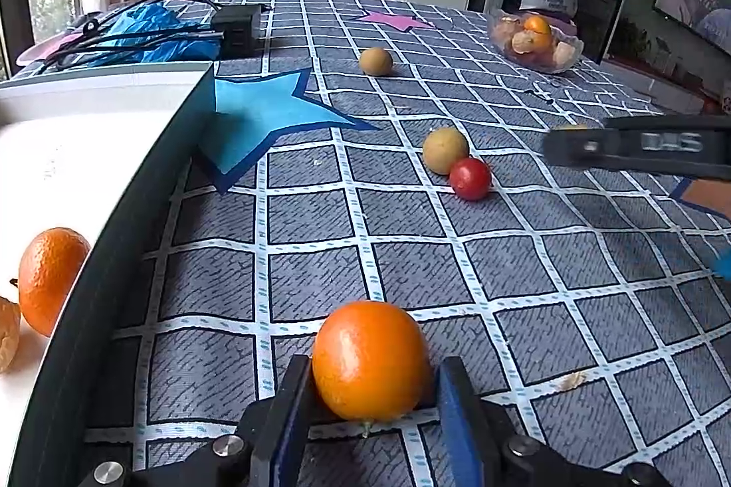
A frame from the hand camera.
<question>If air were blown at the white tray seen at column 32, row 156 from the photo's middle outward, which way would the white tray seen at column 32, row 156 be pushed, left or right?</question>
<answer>Left</answer>
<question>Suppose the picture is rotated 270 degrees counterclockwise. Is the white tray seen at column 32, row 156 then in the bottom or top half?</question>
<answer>Top</answer>
